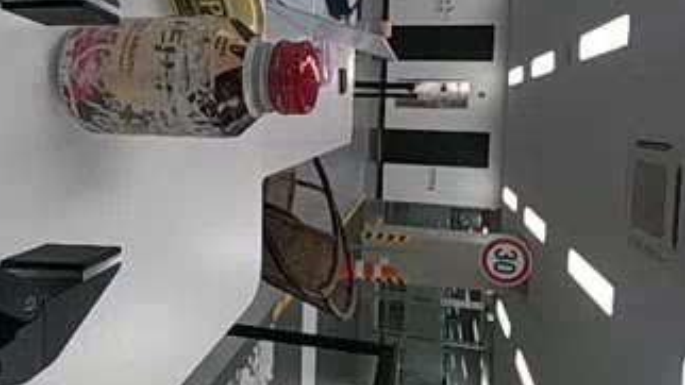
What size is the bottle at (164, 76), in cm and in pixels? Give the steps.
True size ≈ 13.4 cm
Edges: (58, 76), (320, 76)
Apparent size = 320 − 58 = 262 px
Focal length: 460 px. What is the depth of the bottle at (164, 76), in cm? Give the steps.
Distance from the camera = focal length × true size ÷ apparent size = 460 × 13.4 ÷ 262 = 23.5 cm
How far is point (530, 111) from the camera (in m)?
6.44
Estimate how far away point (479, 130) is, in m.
8.02
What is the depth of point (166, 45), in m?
0.22
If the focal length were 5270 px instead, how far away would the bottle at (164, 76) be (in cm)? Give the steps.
Distance from the camera = focal length × true size ÷ apparent size = 5270 × 13.4 ÷ 262 = 269.5 cm
